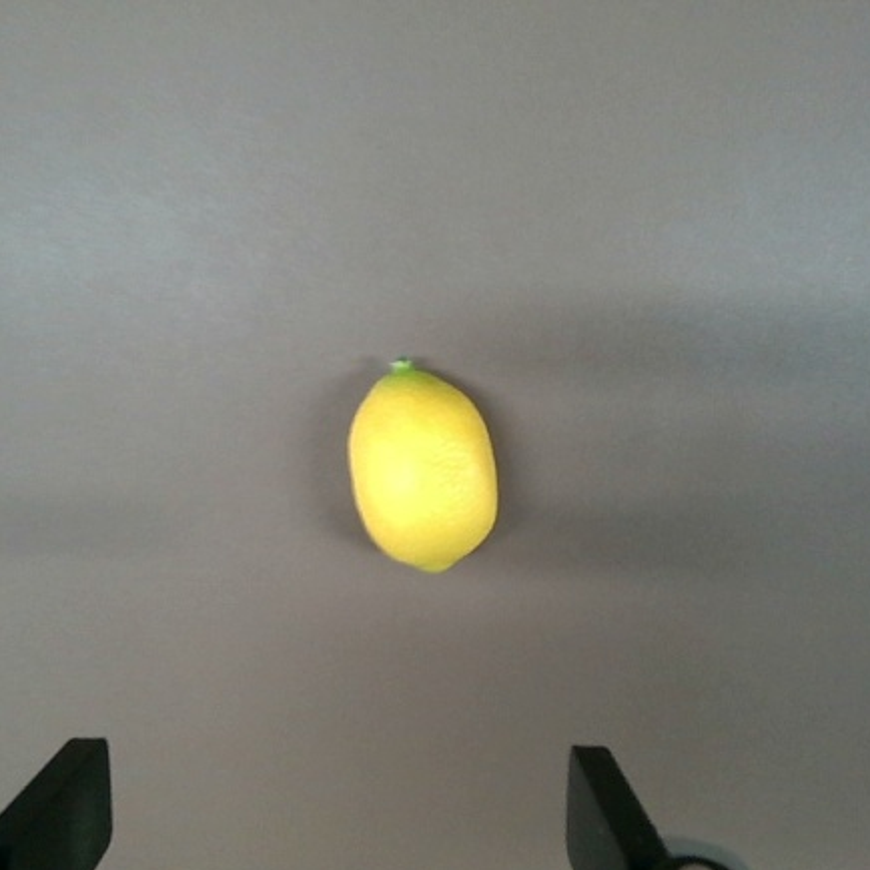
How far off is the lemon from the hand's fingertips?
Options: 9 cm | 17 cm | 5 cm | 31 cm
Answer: 17 cm
